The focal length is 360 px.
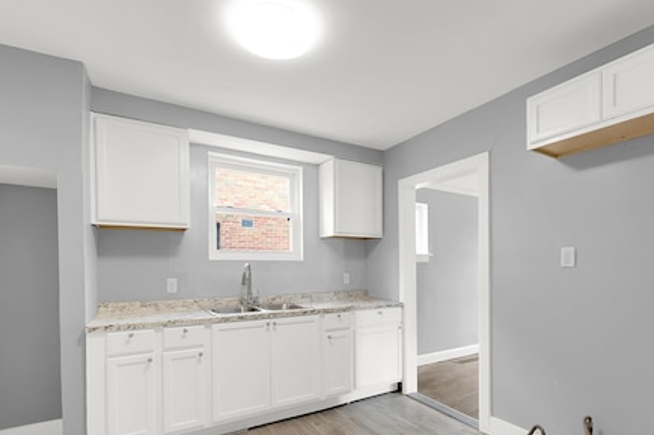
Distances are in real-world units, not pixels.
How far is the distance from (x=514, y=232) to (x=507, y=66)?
1.11 meters

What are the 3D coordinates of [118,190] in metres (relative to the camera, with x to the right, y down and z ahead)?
(-1.47, -0.17, 2.65)

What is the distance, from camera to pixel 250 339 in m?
2.71

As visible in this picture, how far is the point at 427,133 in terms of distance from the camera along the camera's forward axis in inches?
136

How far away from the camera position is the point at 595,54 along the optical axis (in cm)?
217

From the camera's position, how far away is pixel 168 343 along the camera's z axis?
2.42 metres

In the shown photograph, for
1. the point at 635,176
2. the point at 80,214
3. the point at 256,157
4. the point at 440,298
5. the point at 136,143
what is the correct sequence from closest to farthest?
the point at 635,176
the point at 80,214
the point at 136,143
the point at 256,157
the point at 440,298

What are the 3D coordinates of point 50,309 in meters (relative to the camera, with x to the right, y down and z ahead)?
(-2.06, 0.71, 2.71)

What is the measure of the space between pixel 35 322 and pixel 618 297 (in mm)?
3887

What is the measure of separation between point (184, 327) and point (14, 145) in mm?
1476

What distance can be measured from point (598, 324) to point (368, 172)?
2.47m

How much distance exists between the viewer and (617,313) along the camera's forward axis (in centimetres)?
192

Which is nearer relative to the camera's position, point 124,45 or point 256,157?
point 124,45

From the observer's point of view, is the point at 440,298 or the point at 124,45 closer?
the point at 124,45

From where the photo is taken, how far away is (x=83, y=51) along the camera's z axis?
2.33 m

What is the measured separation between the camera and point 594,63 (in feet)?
7.13

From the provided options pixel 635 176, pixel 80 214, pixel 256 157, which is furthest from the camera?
pixel 256 157

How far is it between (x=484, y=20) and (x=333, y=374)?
276 cm

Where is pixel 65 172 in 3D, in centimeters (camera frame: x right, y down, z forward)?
(-162, -26, 234)

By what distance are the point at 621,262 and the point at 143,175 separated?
317 centimetres

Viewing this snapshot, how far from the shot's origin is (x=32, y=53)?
2348 mm

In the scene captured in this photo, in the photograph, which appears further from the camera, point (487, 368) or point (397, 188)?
point (397, 188)

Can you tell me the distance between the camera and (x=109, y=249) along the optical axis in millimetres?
2864
